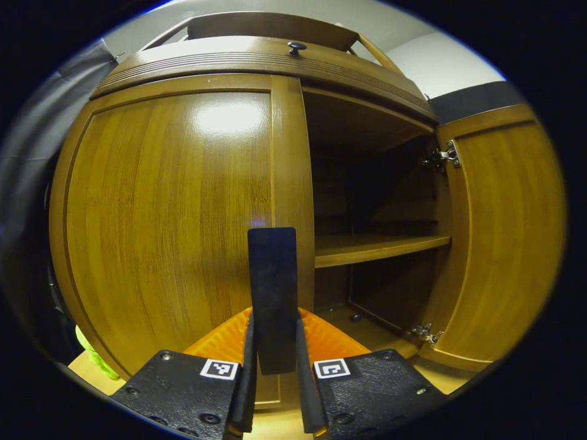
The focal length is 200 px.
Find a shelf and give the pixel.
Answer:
(374, 247)

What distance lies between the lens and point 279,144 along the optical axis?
144mm

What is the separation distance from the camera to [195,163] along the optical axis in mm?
128

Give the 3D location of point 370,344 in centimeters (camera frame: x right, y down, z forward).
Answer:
(15.8, 27.0, 28.3)

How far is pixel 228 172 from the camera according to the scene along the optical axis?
5.32 inches

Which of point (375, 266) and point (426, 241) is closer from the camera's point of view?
point (426, 241)

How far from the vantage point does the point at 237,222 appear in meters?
0.137

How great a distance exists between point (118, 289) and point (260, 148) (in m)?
0.183

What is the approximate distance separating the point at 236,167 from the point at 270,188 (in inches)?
1.24

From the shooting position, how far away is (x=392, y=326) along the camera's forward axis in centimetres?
31.8

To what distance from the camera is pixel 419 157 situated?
267mm

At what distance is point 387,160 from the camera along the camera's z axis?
350 mm

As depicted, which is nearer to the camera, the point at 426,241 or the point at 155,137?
the point at 155,137

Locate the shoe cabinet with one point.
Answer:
[251,61]

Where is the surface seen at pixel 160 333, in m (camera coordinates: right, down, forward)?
(-0.115, 0.116, 0.115)

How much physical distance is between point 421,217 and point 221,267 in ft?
1.037

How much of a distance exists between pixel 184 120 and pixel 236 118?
0.045 meters

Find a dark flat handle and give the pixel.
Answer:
(272, 269)

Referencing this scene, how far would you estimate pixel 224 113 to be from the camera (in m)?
0.133
